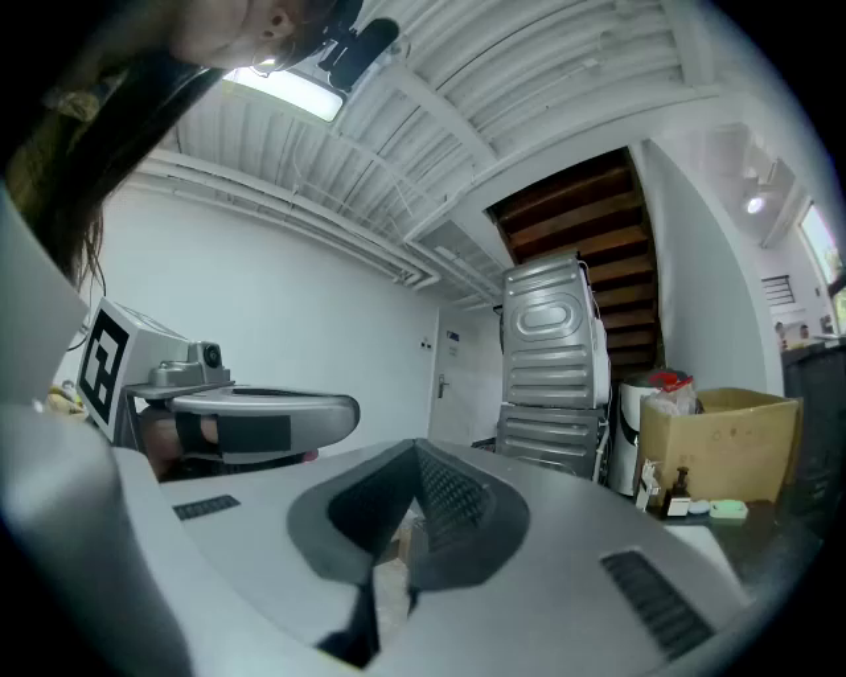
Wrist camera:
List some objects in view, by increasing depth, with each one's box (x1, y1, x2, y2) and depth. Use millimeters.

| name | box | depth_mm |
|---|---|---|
| gray metal washing machine | [496, 405, 605, 477] | 728 |
| gray metal washing machine | [502, 250, 609, 410] | 860 |
| white door | [428, 308, 479, 446] | 2804 |

